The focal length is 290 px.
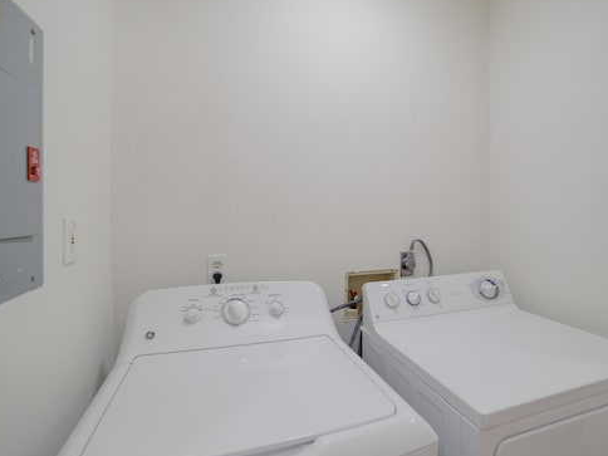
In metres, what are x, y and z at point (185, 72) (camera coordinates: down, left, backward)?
(-0.62, 0.46, -1.17)

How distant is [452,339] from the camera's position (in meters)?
0.97

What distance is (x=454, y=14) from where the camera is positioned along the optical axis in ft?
4.73

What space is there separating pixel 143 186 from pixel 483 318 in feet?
4.76

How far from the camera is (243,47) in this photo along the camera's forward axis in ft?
3.98

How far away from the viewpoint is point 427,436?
586 mm

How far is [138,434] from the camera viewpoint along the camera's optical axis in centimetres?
60

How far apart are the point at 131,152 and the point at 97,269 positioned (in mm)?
438

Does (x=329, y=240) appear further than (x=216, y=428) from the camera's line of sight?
Yes

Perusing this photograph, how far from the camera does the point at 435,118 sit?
4.74 feet

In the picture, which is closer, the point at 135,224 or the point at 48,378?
the point at 48,378

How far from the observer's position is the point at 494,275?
131cm

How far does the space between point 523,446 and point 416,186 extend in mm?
1061

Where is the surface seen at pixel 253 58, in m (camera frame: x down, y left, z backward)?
(-0.72, 0.21, -1.22)

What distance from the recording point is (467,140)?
1.50m

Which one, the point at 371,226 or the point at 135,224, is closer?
the point at 135,224

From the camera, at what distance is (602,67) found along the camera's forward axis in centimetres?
99

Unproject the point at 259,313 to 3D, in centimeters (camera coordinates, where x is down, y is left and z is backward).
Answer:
(29, 14, -104)

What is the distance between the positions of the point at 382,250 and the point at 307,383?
82cm

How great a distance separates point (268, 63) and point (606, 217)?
4.89 ft

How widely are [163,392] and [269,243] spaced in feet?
2.16

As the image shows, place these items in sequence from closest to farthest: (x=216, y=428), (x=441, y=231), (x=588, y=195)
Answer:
(x=216, y=428)
(x=588, y=195)
(x=441, y=231)

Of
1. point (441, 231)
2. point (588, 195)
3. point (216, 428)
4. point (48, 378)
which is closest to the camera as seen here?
point (216, 428)
